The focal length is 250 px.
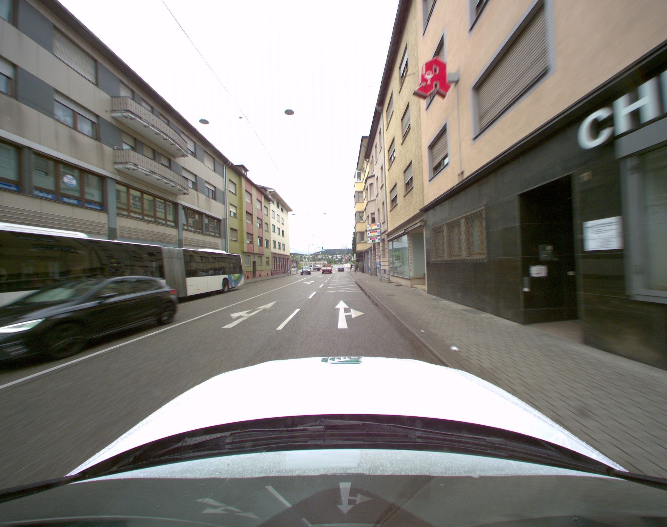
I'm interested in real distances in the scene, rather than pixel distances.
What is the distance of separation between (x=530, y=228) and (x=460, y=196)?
2.88m

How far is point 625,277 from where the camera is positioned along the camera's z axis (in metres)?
3.35

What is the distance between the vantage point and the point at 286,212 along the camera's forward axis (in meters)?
61.3

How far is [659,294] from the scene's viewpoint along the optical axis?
3066mm

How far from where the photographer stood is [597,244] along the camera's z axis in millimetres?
3788

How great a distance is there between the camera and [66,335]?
14.7 feet

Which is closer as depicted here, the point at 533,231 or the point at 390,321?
the point at 533,231

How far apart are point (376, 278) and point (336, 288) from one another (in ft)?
31.4

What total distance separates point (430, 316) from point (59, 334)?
26.3 ft

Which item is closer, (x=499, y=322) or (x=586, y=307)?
(x=586, y=307)

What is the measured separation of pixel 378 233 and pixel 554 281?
51.4 feet

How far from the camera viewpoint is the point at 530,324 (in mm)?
5424

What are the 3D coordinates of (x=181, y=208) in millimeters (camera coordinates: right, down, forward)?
(-12808, -4282, 20371)

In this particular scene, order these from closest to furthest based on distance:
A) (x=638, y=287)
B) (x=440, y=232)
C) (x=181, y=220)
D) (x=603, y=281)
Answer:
(x=638, y=287) < (x=603, y=281) < (x=440, y=232) < (x=181, y=220)

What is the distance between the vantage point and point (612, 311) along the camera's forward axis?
361 centimetres

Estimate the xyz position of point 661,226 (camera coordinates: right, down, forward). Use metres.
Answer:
(4.23, -0.46, 3.26)

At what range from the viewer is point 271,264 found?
46545 millimetres

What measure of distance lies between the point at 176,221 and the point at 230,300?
460 inches

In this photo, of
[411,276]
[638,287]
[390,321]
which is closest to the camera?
[638,287]

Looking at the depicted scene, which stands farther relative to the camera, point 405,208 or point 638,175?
point 405,208

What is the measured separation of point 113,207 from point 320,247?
164ft

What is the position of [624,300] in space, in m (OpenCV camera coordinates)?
(3.80, 0.50, 3.31)

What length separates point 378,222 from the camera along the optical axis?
25.5m
